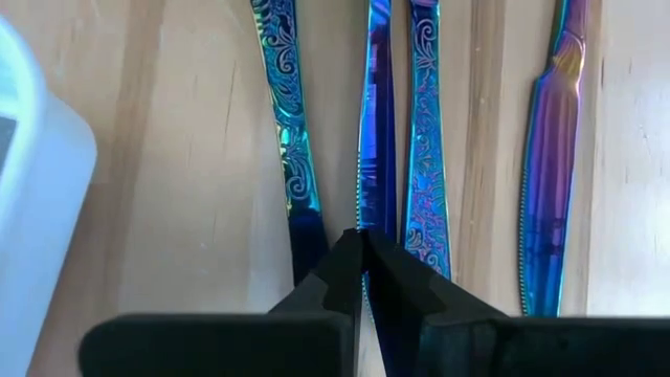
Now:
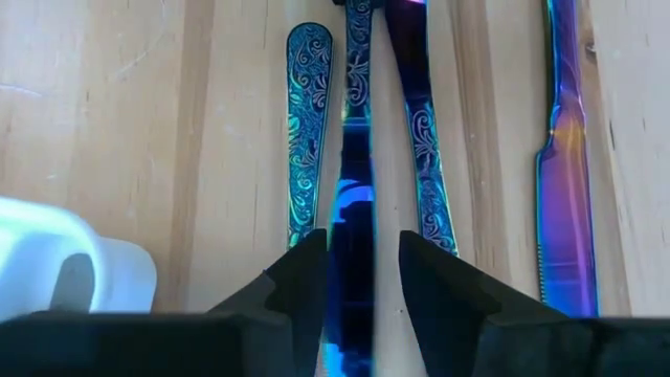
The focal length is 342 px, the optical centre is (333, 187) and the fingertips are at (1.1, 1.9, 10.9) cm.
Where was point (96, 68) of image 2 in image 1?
out of view
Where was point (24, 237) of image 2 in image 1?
out of view
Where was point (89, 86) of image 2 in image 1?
out of view
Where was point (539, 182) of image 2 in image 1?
[534, 109]
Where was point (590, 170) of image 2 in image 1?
[580, 104]
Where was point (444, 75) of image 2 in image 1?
out of view
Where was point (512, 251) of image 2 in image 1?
[499, 174]
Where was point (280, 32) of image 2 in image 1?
out of view
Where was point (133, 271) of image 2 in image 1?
[69, 142]
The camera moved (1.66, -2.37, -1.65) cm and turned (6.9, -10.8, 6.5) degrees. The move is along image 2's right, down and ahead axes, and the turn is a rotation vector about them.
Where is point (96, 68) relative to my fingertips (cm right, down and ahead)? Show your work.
In image 1: out of view, so can't triangulate
Estimated depth ~ 14.4 cm
Right of the camera ~ -10.1 cm
Down from the camera ~ -5.1 cm
Offset = (right, down, depth) - fingertips = (-10.1, -5.1, 14.4) - (1.1, 1.9, 10.9) = (-11.2, -7.0, 3.5) cm
If I closed now, would that point be between the fingertips? no
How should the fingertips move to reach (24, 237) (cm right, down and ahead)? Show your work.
In image 1: out of view, so can't triangulate
Estimated depth ~ 11.9 cm
Right of the camera ~ -10.9 cm
Down from the camera ~ 1.8 cm
Offset = (right, down, depth) - fingertips = (-10.9, 1.8, 11.9) - (1.1, 1.9, 10.9) = (-12.0, -0.1, 1.0) cm
If I closed now, would that point be between the fingertips? no
